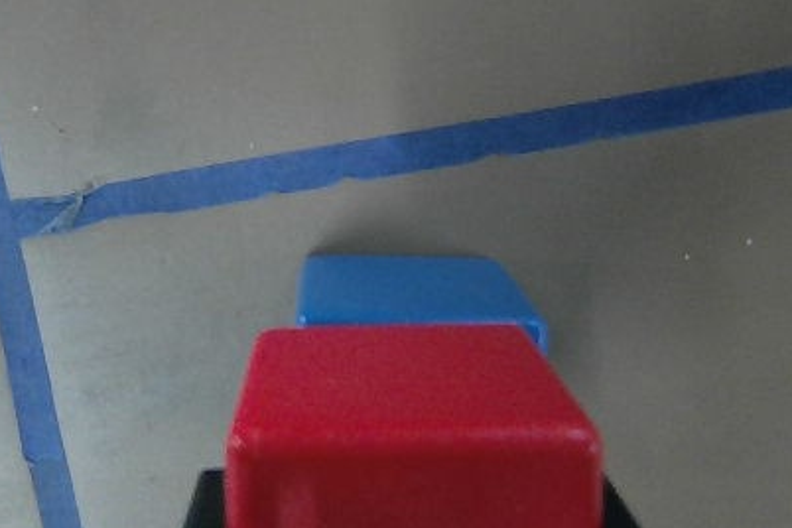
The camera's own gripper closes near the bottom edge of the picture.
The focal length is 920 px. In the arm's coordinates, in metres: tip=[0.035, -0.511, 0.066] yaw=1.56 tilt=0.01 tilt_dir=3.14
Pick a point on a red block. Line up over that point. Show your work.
Red block: at (408, 491)
Spot straight below the gripper: (398, 515)
Error right in the picture: about -0.001 m
Error up in the picture: about 0.022 m
Picture right, in the arm's axes = (cos(yaw), sin(yaw)) = (cos(1.56), sin(1.56)) = (0.011, 1.000)
Picture up, in the arm's axes = (-sin(yaw), cos(yaw)) = (-1.000, 0.011)
Move = error right * picture right + error up * picture up = -0.001 * (0.011, 1.000) + 0.022 * (-1.000, 0.011) = (-0.022, -0.001) m
New position = tip + move = (0.035, -0.511) + (-0.022, -0.001) = (0.013, -0.512) m
Length of the move = sqrt((-0.022)^2 + (-0.001)^2) = 0.022 m
Lined up before moving (within 0.02 m)? 0.022 >= 0.02, so no
